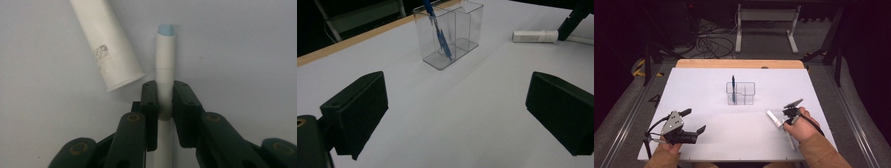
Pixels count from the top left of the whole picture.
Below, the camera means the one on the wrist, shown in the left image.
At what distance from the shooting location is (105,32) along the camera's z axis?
8.3 cm

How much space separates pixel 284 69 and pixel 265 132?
0.155 feet

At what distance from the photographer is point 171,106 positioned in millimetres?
89

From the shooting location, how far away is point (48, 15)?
0.11 meters

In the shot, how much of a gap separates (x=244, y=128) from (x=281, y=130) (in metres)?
0.03

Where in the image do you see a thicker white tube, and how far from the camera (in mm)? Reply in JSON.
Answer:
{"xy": [106, 45], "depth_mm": 83}

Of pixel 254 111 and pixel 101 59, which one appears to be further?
pixel 254 111

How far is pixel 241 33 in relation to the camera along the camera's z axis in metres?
0.10

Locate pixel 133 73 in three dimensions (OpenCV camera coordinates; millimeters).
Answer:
(-8, -6, 85)

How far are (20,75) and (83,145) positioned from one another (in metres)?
0.10

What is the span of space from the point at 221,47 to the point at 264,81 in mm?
40

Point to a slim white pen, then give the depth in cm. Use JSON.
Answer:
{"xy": [165, 57], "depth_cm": 8.9}

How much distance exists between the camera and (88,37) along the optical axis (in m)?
0.09

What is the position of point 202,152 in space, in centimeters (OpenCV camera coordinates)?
(2.4, 3.0, 6.6)

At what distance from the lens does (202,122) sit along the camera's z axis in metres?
0.07

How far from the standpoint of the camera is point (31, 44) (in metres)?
0.11

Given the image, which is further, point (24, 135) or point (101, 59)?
point (24, 135)

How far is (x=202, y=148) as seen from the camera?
0.07 metres

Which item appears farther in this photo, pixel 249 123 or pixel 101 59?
pixel 249 123
